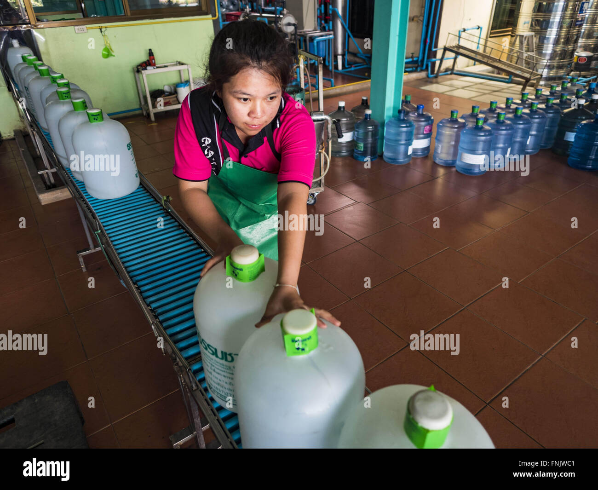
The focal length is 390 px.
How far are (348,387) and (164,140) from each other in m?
4.46

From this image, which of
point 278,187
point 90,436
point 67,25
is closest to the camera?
point 278,187

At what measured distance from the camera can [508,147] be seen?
3.68m

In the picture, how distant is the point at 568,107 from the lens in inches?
156

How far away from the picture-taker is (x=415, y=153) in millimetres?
4012

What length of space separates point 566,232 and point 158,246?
8.75ft

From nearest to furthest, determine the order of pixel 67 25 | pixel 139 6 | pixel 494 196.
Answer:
pixel 494 196
pixel 67 25
pixel 139 6

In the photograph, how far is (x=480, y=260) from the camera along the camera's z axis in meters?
2.45

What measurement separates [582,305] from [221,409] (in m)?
2.04

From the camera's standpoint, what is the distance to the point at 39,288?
2322 mm

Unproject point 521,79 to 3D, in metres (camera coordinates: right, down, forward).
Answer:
(3.67, -2.73, 6.50)

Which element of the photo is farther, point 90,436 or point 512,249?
point 512,249

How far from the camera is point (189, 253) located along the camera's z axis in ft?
4.63

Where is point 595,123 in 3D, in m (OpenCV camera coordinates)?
(2.59, -1.06, 3.45)

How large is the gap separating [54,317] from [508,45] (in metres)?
8.60

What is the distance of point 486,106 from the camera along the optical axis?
5414mm

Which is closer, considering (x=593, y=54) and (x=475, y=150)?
(x=475, y=150)

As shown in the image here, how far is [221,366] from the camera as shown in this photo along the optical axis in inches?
31.2

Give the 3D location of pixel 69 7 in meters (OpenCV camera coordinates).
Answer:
(-3.15, -3.27, 5.43)

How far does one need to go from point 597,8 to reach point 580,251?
541 centimetres

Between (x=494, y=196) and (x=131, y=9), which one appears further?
(x=131, y=9)

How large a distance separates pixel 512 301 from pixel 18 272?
2.92m

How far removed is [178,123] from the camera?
1.23 m
